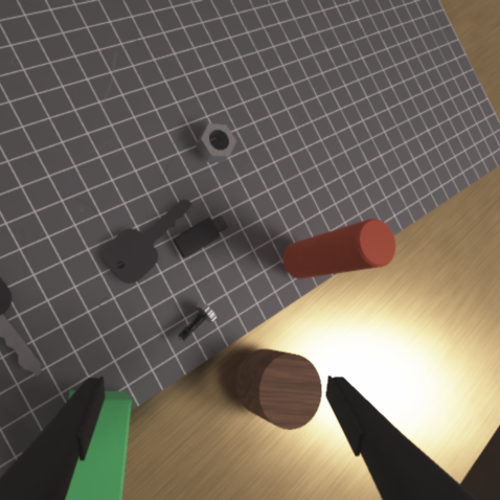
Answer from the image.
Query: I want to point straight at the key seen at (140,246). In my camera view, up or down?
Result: up
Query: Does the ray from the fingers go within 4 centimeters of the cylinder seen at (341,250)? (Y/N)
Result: N
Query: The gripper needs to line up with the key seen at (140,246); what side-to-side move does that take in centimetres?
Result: left by 3.7
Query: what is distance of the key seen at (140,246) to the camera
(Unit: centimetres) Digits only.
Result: 20.2
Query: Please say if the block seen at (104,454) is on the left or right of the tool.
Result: left
